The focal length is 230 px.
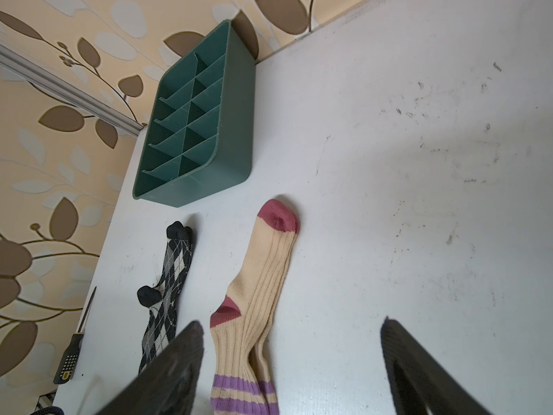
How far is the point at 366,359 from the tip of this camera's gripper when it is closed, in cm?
17.9

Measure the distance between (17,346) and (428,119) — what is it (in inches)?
37.36

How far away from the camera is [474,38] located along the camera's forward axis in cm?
24.5

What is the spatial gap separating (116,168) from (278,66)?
0.65m

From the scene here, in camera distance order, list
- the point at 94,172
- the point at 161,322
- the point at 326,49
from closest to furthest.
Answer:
the point at 326,49 < the point at 161,322 < the point at 94,172

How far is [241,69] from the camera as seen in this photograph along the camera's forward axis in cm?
43.6

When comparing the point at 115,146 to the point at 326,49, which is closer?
the point at 326,49

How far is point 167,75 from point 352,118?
18.12 inches

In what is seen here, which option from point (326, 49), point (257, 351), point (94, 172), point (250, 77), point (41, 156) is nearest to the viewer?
point (257, 351)

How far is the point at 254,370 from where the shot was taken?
0.29m

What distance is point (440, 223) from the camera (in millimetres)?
218

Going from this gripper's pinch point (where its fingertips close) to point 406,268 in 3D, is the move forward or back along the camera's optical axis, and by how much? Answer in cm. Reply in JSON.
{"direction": "forward", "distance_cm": 13.0}

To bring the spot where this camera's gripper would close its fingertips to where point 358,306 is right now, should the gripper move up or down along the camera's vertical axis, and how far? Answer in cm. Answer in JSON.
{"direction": "down", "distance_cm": 5.0}

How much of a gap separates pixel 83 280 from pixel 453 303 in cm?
87.8

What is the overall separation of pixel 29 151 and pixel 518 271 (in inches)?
38.25

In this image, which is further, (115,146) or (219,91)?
(115,146)

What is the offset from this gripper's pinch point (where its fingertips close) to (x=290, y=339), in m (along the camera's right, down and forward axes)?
(0.011, 0.098, 0.183)

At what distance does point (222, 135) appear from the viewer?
1.153 ft

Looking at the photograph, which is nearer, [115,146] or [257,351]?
[257,351]

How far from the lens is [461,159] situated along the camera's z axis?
221 mm

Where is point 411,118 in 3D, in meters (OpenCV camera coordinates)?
(0.161, -0.100, 0.263)

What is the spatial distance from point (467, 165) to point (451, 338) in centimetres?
15.1

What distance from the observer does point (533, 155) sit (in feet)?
0.62

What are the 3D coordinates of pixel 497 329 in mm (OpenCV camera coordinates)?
(177, 92, 176)

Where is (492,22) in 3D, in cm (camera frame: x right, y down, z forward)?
(24.1, -19.3, 23.8)

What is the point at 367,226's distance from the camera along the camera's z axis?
0.26 metres

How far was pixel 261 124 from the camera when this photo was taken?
42.8 cm
